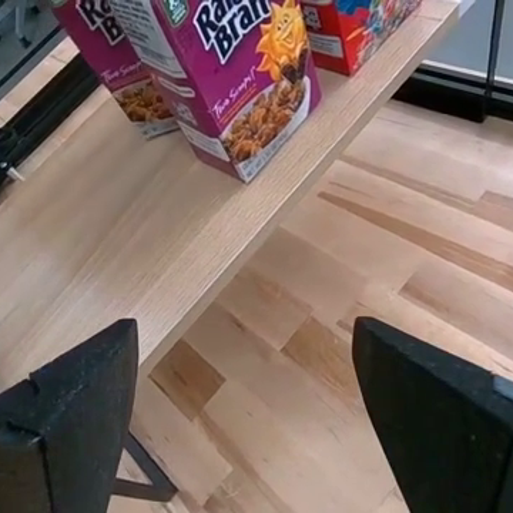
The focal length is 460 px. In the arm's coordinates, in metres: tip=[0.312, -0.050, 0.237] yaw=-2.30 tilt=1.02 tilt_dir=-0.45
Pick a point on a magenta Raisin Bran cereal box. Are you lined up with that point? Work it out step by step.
Magenta Raisin Bran cereal box: pixel (221, 49)
Where the gripper would land, going straight down: (381, 482)
Error right in the image ≈ -0.011 m
Error up in the image ≈ 0.151 m
Image right, in the arm's axes = (cos(yaw), sin(yaw)) = (cos(-2.30), sin(-2.30)) = (-0.666, -0.746)
Image up, in the arm's axes = (-sin(yaw), cos(yaw)) = (0.746, -0.666)
Move = error right × image right + error up × image up = -0.011 × (-0.666, -0.746) + 0.151 × (0.746, -0.666) = (0.120, -0.092) m
Goal = tip + move = (0.312, -0.050) + (0.120, -0.092) = (0.432, -0.142) m
Length of the move = √(0.120² + (-0.092)²) = 0.151 m
Lined up (within 0.02 m)? 0.151 ≥ 0.02, so no
